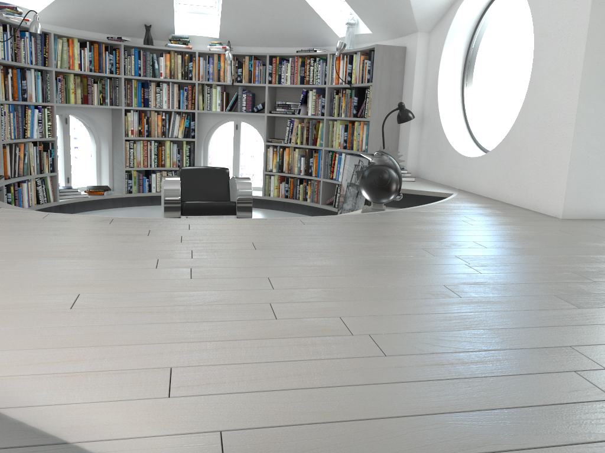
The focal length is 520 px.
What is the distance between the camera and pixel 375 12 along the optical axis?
552cm

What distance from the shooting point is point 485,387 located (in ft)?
3.87

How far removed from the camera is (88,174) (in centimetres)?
2561

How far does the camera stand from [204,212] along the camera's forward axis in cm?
488

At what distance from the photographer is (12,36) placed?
4.81 meters

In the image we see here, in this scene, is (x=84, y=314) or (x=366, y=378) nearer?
(x=366, y=378)

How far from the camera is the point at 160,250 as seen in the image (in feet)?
7.17

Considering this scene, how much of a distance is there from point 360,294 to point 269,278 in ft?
1.12

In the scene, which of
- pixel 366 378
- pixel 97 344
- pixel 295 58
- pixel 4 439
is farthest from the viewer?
pixel 295 58

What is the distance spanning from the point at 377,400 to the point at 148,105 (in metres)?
6.33

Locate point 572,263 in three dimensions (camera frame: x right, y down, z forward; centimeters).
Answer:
(118, 23, 230)

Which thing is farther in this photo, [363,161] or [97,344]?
[363,161]

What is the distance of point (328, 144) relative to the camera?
6526mm

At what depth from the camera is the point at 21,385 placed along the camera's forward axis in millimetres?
1096

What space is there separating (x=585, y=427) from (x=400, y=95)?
195 inches

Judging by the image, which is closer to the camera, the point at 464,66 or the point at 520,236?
the point at 520,236

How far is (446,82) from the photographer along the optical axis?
5.17 metres

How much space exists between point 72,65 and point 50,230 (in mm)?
4220

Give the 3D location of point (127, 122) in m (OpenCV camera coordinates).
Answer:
(-2.21, -1.11, 6.61)

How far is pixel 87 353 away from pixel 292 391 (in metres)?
0.51

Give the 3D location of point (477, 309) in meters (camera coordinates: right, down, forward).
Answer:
(0.56, 0.32, 1.68)

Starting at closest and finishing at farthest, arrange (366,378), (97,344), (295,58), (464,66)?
(366,378)
(97,344)
(464,66)
(295,58)

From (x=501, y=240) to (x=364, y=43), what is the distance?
4.24 meters
